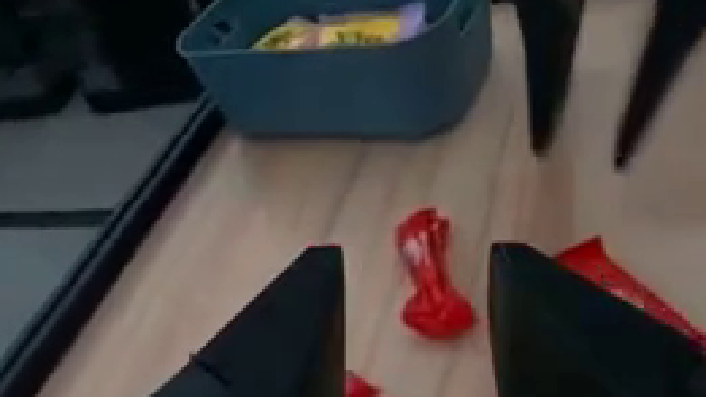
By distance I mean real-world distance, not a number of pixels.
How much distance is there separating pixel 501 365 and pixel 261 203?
46.7cm

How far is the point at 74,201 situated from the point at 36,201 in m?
0.138

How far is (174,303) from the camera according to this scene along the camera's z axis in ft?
1.664

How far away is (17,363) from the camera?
477 millimetres

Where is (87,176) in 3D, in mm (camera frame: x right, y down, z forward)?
(-736, -62, 2402)

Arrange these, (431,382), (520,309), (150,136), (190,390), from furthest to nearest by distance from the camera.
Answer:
1. (150,136)
2. (431,382)
3. (520,309)
4. (190,390)

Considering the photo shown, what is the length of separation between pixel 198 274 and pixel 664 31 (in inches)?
12.79

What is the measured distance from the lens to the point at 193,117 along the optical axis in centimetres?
64.7

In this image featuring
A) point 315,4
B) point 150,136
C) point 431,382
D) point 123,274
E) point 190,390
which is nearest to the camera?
point 190,390

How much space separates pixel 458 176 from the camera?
522mm

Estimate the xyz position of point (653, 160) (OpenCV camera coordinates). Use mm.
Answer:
(163, -21, 481)

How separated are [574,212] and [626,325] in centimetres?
39.7

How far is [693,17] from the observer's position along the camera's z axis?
271mm

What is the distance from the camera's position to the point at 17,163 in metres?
2.587

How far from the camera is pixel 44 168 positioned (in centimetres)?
252.4

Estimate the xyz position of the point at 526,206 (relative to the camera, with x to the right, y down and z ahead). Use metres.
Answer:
(0.094, 0.004, 0.483)

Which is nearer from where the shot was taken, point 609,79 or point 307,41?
point 609,79

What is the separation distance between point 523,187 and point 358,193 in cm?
10.2

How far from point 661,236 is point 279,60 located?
0.830 ft

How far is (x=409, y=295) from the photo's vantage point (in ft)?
1.486

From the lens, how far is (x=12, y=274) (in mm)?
2120

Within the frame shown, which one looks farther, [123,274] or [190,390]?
[123,274]

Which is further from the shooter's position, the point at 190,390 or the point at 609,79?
the point at 609,79
